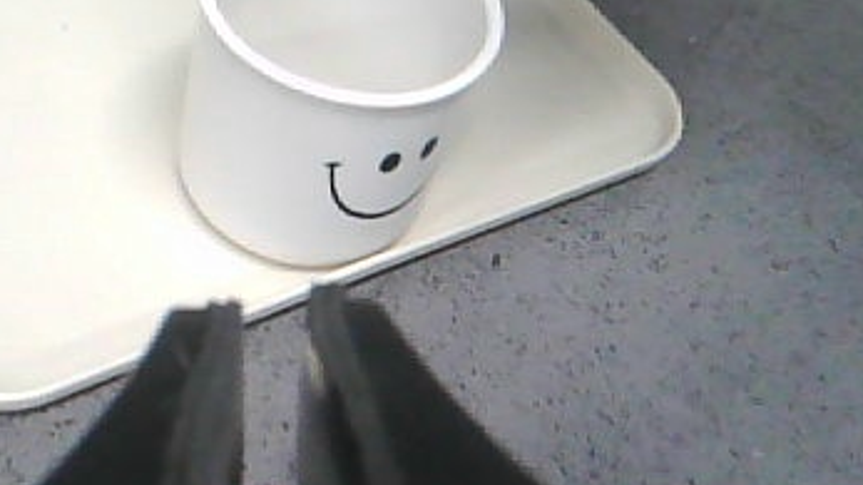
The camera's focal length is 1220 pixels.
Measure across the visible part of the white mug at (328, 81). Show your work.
Real size ≈ 8.1 cm
Edge pixels: (190, 69), (462, 94)
Size in pixels = √((462 − 190)² + (94 − 69)²) = 273 px
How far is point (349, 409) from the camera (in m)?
0.097
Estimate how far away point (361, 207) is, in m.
0.371
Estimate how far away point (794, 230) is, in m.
0.456
